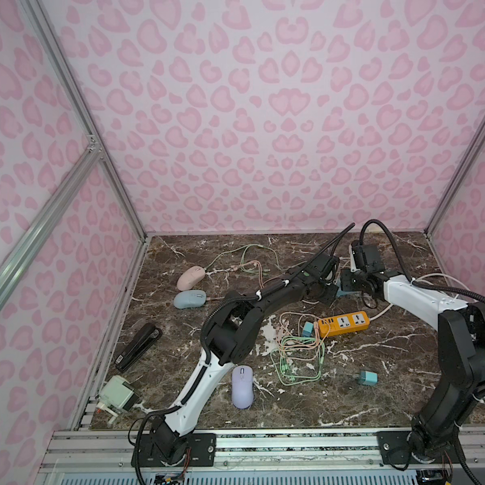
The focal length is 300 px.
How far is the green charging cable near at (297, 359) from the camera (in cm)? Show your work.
Endpoints: (270, 359), (324, 359)
Physical size ≈ 15.9 cm
Size in pixels = 324 - 270 = 54 px
Depth = focal length × physical size / size in pixels = 300 × 15.9 / 54 = 88.3 cm
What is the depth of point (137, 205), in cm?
117.6
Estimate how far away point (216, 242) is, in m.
1.215
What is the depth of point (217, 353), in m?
0.629
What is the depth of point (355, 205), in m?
1.179
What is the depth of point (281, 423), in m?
0.795
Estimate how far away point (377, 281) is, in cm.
70.5
